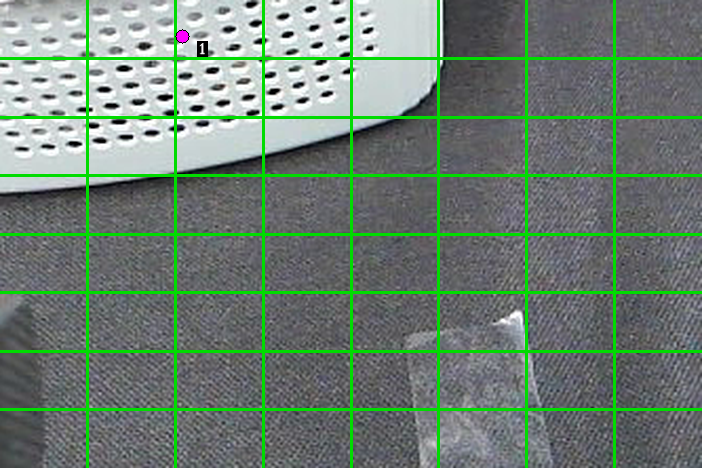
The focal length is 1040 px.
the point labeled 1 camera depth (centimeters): 38.3
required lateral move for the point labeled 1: left
